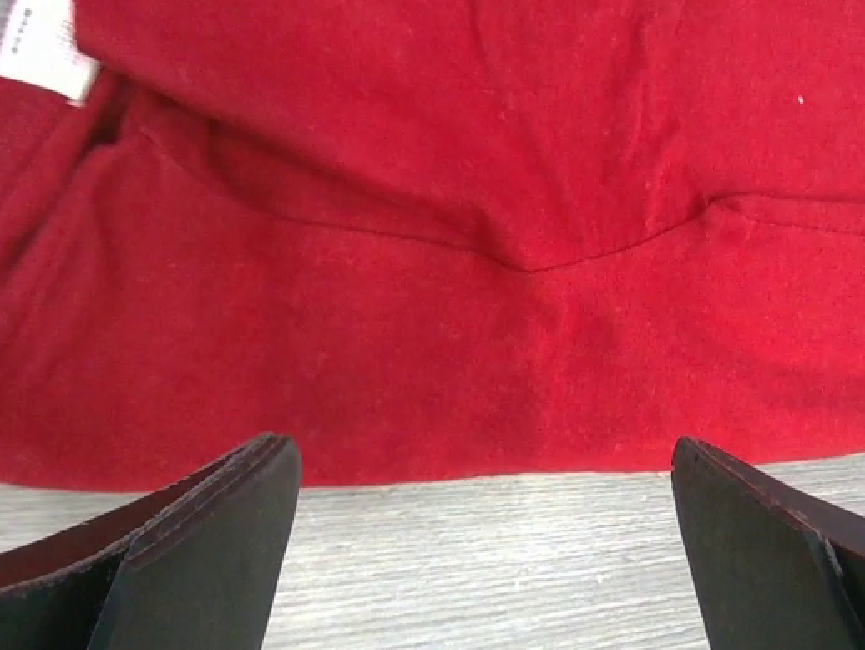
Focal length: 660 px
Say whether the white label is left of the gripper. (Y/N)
Y
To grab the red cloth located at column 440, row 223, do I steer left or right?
left
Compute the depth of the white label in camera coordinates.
approximately 16.7 cm
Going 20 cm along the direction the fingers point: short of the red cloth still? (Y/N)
N
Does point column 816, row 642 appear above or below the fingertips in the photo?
below
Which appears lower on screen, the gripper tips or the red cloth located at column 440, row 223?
the gripper tips
